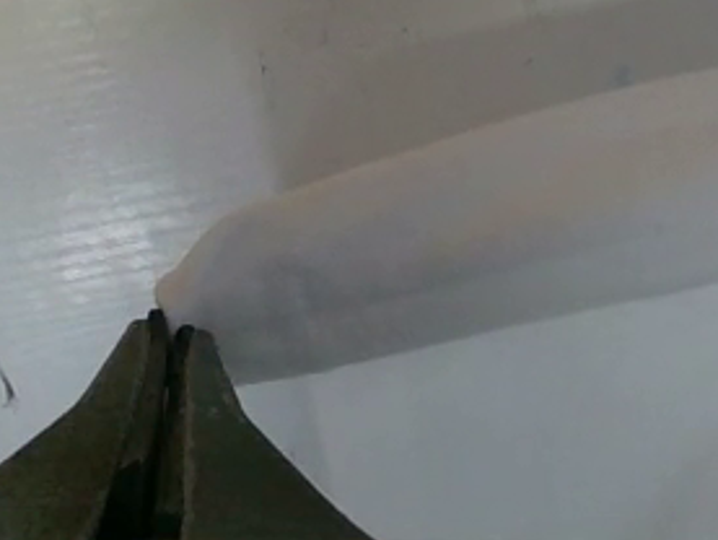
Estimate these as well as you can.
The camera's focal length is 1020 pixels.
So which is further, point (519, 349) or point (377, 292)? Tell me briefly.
Farther: point (519, 349)
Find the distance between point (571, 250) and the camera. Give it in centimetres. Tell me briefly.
Looks like 24.0 cm.
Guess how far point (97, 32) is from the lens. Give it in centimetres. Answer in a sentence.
I'd say 23.0 cm.
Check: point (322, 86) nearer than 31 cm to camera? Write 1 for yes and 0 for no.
1
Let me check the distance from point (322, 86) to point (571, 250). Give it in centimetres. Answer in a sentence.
They're about 6.9 cm apart.
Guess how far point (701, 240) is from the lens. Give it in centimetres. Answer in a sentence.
It's roughly 24.7 cm from the lens.
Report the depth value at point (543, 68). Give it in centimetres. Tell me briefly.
24.9 cm.
